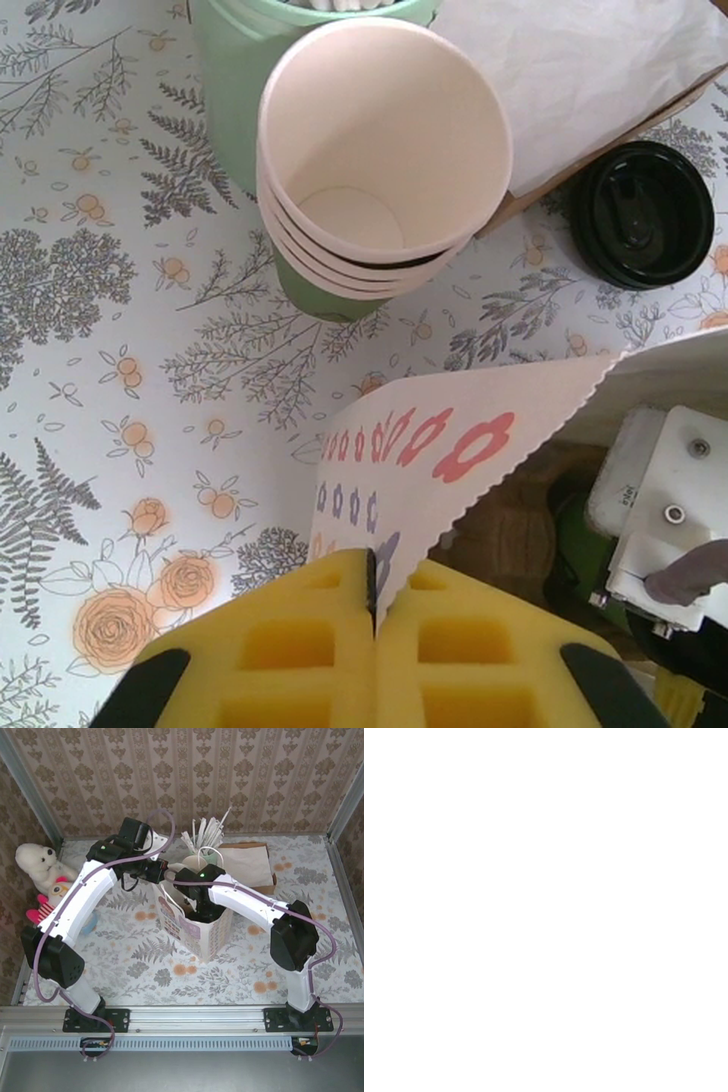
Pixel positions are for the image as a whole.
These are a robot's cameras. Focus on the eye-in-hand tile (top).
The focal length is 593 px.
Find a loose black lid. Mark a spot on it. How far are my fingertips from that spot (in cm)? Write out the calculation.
Where the fingertips would meet: at (374, 581), depth ≈ 9.4 cm
Loose black lid: at (642, 212), depth ≈ 37.4 cm
Forward = object depth − fingertip depth = 37.4 − 9.4 = 28.0 cm
Right of the fingertips ≈ 17.6 cm
Down from the fingertips ≈ -13.1 cm
Distance = √(forward² + right² + down²) = √(28.0² + 17.6² + (-13.1)²) = 35.6 cm
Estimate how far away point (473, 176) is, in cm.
22.1
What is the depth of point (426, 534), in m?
0.076
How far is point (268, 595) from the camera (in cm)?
7.6
